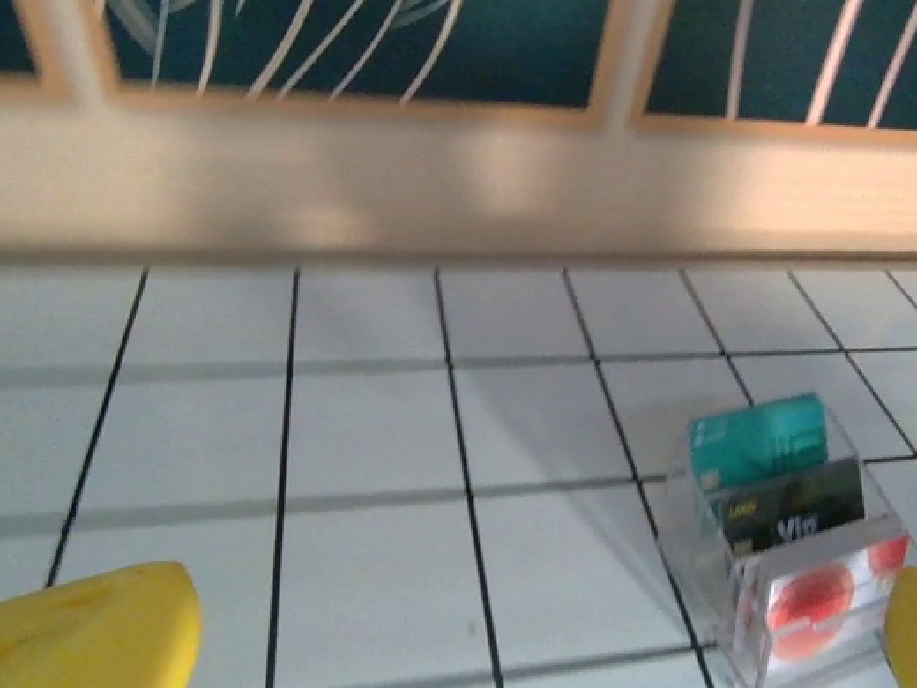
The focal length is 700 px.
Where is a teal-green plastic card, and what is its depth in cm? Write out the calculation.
Pixel: (778, 438)
Edge pixels: (750, 408), (766, 479)
Span in pixels = √((766 − 750)² + (479 − 408)²) = 73 px
True span ≈ 3.8 cm
Distance = focal length × true span ÷ span in pixels = 700 × 3.8 ÷ 73 = 36.4 cm
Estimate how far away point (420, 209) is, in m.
0.527
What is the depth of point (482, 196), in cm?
53.1
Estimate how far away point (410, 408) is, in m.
0.424
